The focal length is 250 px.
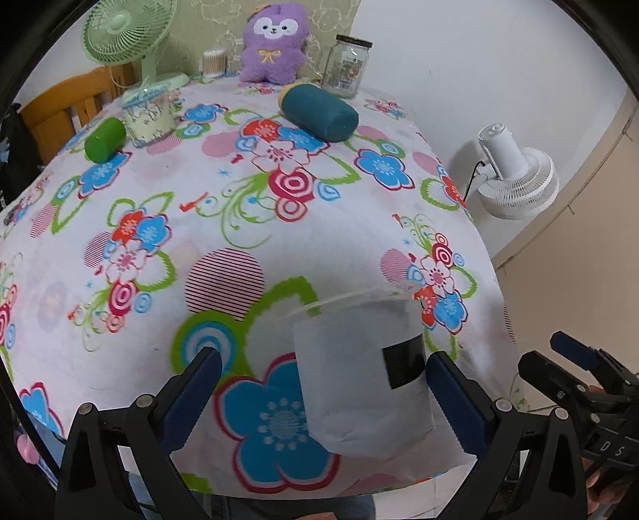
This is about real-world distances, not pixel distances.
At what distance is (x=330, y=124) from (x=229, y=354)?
0.269 m

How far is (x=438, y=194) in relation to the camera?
0.931 ft

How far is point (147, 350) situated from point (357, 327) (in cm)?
13.7

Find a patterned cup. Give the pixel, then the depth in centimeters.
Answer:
(147,116), 19.0 centimeters

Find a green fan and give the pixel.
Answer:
[127,36]

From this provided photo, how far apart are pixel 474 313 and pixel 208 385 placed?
0.735 feet

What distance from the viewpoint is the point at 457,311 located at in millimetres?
197

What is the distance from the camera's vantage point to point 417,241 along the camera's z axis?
227 millimetres

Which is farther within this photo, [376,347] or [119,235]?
[119,235]

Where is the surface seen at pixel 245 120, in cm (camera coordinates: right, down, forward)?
(-10.9, -22.6, 28.4)

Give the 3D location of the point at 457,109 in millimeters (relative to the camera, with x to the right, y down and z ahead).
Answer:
(401, -500, 512)

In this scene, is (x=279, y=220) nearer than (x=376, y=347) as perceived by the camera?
No

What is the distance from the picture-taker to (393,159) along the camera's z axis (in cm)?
30.1

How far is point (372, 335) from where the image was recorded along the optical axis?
4.02 inches

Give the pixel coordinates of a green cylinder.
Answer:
(104, 140)

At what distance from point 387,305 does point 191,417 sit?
96mm

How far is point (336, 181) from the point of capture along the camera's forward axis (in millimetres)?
245

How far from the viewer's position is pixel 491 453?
42 mm

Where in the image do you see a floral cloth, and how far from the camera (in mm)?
(248, 223), 195 mm

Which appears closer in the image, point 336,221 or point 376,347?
point 376,347

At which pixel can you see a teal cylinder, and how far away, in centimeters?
(319, 114), 25.5 centimeters

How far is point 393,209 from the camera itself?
243 millimetres
